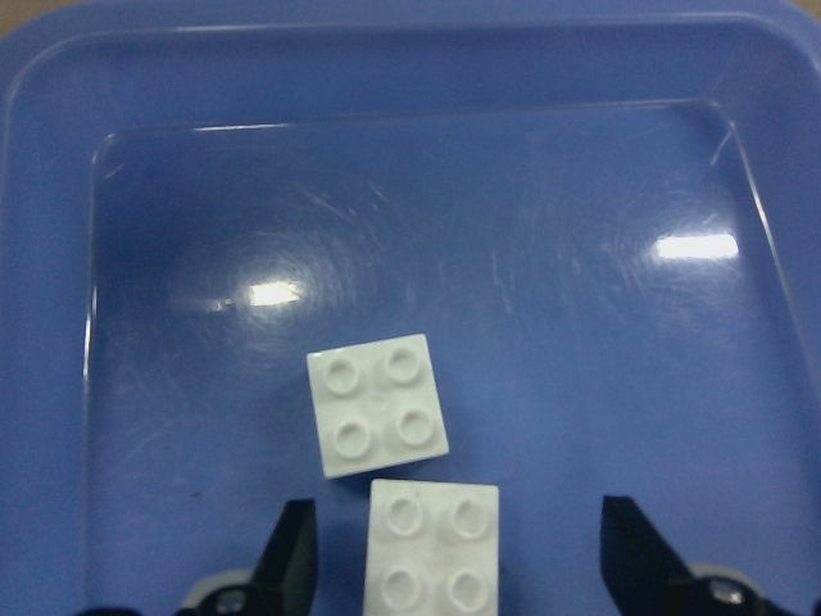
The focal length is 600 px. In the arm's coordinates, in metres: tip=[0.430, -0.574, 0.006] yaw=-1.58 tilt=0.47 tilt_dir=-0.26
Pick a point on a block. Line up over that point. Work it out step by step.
Block: at (377, 411)
Spot straight below the gripper: (457, 522)
Error right in the picture ≈ -0.021 m
Error up in the picture ≈ 0.028 m
Picture right, in the arm's axes = (cos(yaw), sin(yaw)) = (cos(-1.58), sin(-1.58)) = (-0.009, -1.000)
Picture up, in the arm's axes = (-sin(yaw), cos(yaw)) = (1.000, -0.009)
Move = error right × picture right + error up × picture up = -0.021 × (-0.009, -1.000) + 0.028 × (1.000, -0.009) = (0.028, 0.021) m
Target = tip + move = (0.430, -0.574) + (0.028, 0.021) = (0.458, -0.553) m
Distance to move = √(0.028² + 0.021²) = 0.035 m
Lined up already (within 0.02 m)? 0.035 ≥ 0.02, so no
